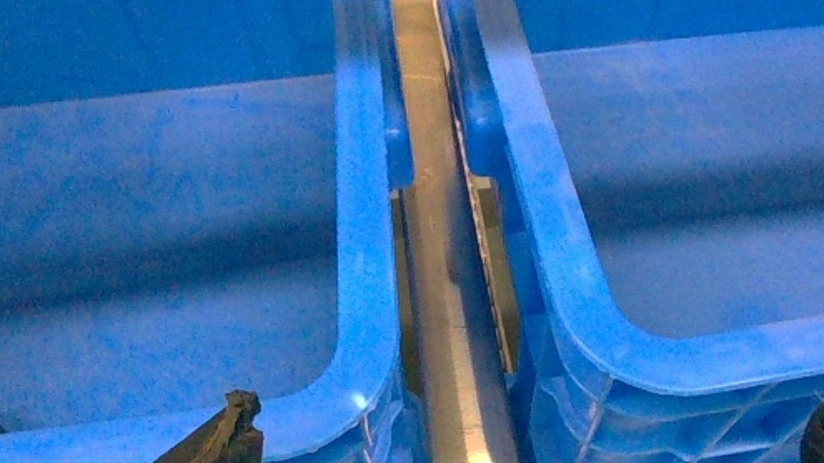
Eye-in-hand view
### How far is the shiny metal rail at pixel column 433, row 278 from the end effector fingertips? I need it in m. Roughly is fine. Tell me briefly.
Something like 0.25 m.

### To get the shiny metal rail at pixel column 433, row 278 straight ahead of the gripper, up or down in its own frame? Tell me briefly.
Go down.

